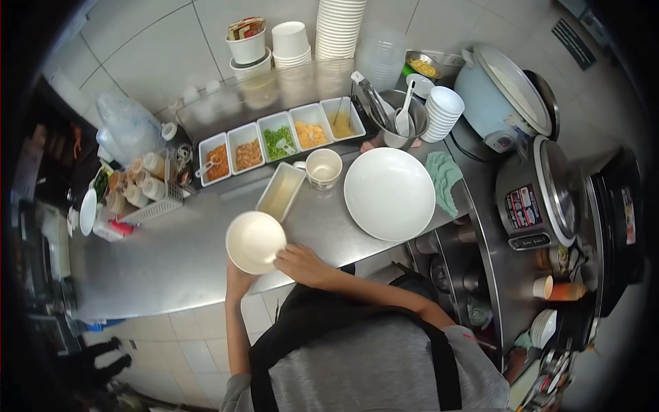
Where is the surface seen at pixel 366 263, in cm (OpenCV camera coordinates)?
(20.2, 35.6, 135.8)

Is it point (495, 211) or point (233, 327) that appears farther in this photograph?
point (495, 211)

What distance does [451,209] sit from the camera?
574 millimetres

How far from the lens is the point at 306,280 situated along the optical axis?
387 millimetres

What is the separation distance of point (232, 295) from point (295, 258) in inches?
6.80

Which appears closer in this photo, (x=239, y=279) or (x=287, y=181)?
(x=239, y=279)

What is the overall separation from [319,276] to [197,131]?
51.5cm

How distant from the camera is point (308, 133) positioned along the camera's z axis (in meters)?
0.555

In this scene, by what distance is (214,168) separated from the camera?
0.495 m

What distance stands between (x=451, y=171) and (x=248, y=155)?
0.600m

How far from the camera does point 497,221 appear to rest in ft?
1.907

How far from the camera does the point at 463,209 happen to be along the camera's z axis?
0.592 metres

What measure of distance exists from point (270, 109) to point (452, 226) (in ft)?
3.169

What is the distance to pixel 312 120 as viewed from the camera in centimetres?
57.6

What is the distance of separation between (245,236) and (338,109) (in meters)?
0.418

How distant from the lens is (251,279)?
0.428m

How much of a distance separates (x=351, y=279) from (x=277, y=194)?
30.3cm

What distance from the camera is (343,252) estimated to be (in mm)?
547

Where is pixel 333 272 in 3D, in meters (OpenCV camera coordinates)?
(-0.005, 0.117, 0.385)

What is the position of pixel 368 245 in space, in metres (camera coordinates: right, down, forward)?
(0.084, 0.095, 0.547)
